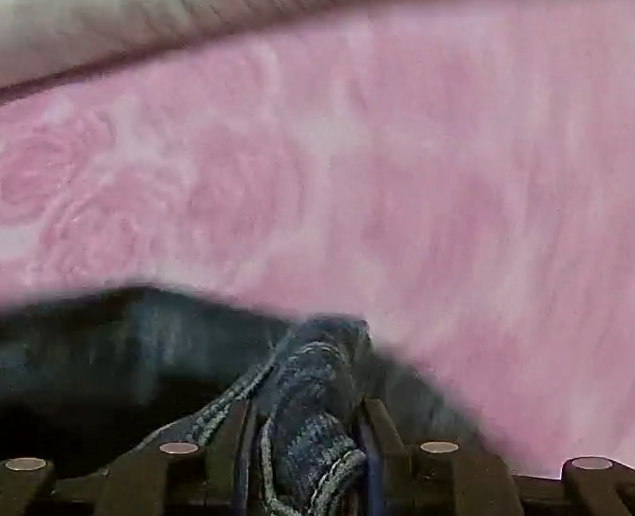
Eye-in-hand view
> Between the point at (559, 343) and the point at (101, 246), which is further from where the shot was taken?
point at (101, 246)
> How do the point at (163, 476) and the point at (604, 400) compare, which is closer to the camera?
point at (163, 476)
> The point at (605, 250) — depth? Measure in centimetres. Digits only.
38.0
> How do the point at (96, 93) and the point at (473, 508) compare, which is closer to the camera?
point at (473, 508)
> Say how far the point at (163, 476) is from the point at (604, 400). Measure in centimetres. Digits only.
29.6
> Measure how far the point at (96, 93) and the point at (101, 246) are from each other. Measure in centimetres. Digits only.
20.1
